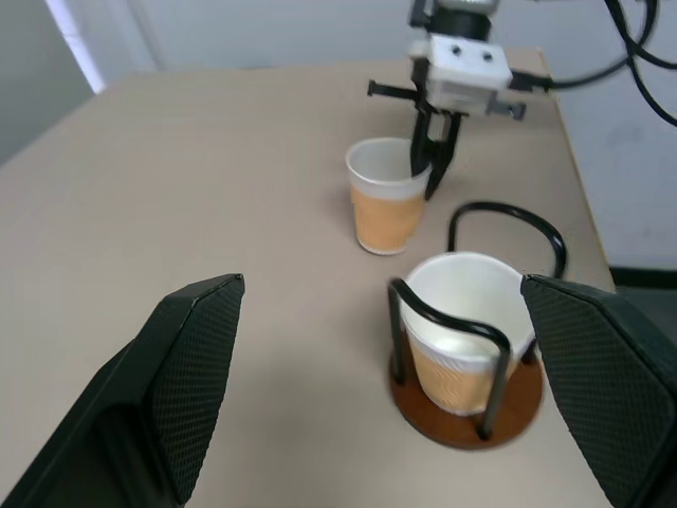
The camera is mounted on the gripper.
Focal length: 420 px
The camera is separated from the paper cup at x=386, y=196 by 0.333 m.
The width of the paper cup at x=386, y=196 is 0.061 m.
At its longest, the paper cup at x=386, y=196 measures roughly 0.102 m.
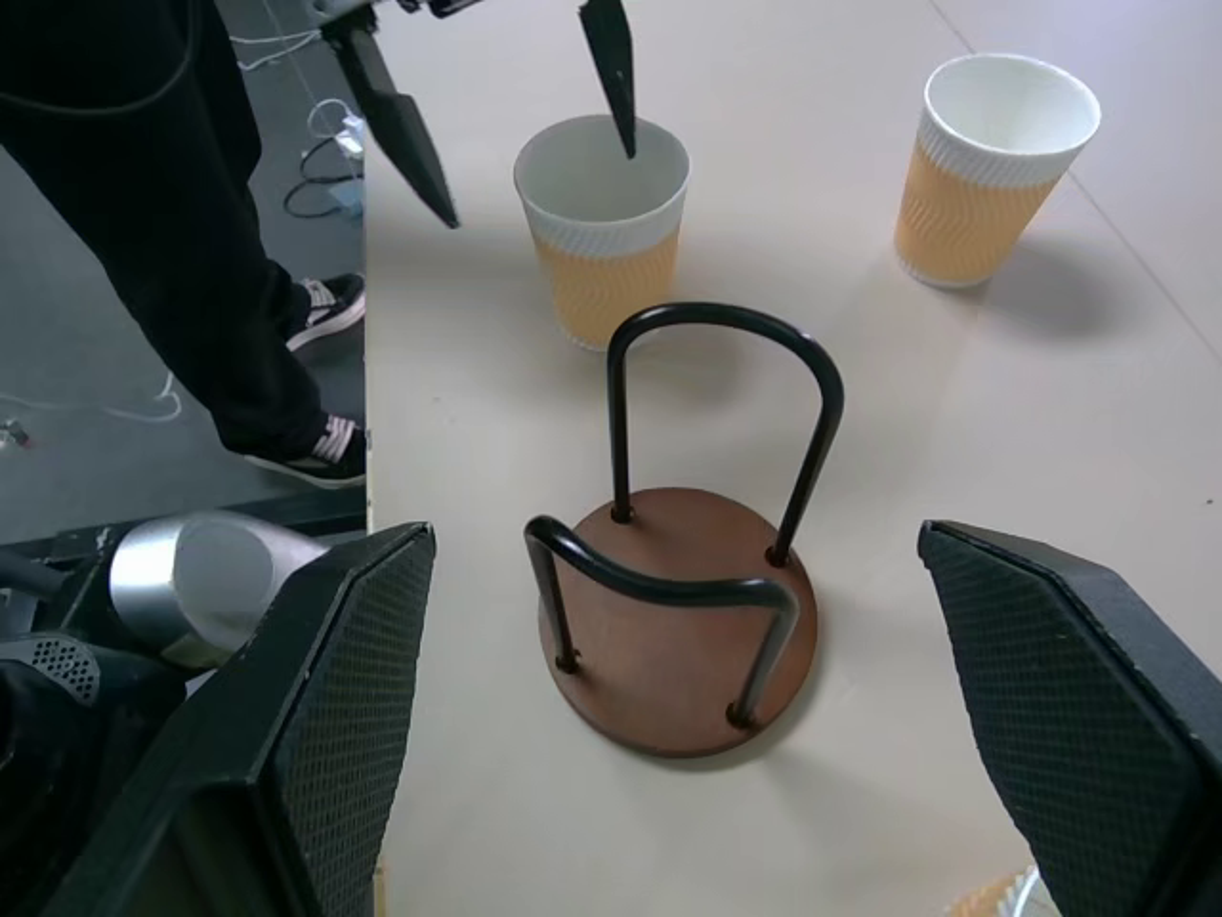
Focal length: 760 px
The camera is separated from the paper cup at x=1007, y=119 by 0.348 m.
